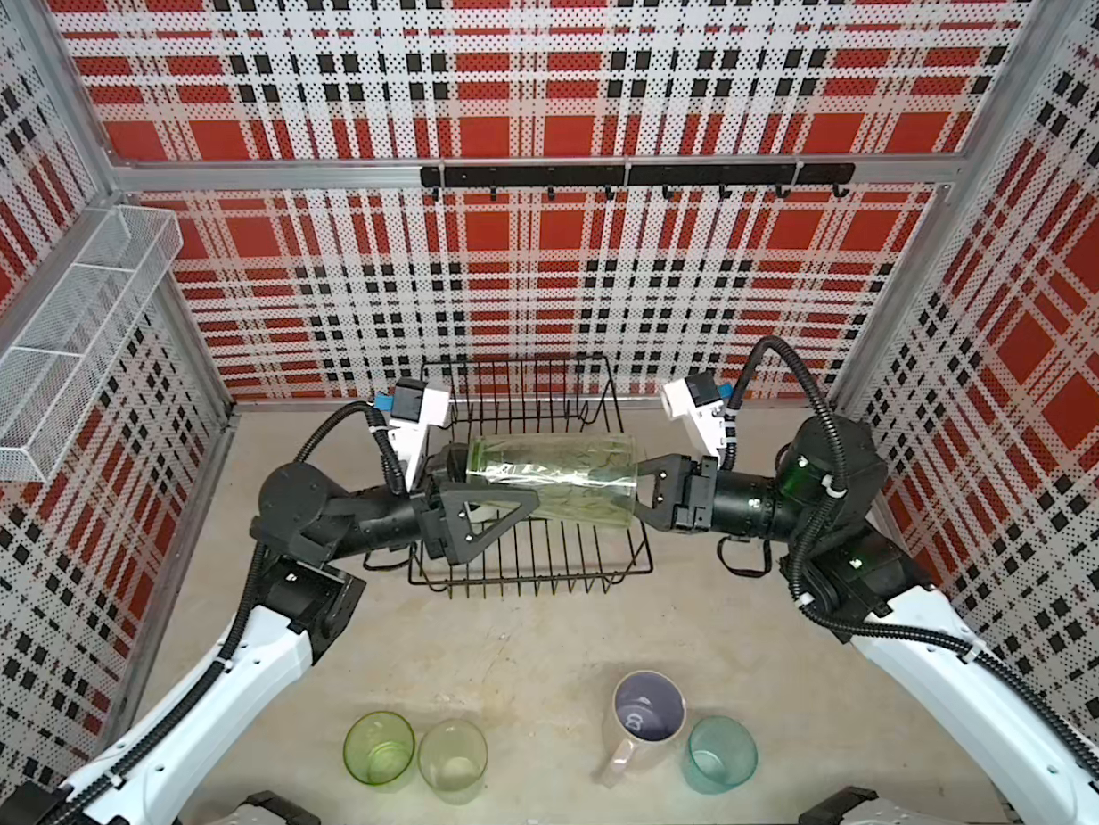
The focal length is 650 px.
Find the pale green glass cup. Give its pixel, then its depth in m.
(453, 744), 0.739 m
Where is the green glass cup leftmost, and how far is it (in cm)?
(380, 747), 83.1 cm
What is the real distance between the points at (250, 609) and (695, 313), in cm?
91.0
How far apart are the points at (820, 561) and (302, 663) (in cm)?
43.1
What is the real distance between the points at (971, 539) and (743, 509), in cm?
60.2
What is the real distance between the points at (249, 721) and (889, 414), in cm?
110.9
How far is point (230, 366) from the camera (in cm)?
120.5
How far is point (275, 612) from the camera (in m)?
0.536
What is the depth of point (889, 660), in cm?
49.5
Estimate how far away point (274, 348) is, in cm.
118.2
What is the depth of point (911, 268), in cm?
101.5
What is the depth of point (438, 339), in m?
1.191
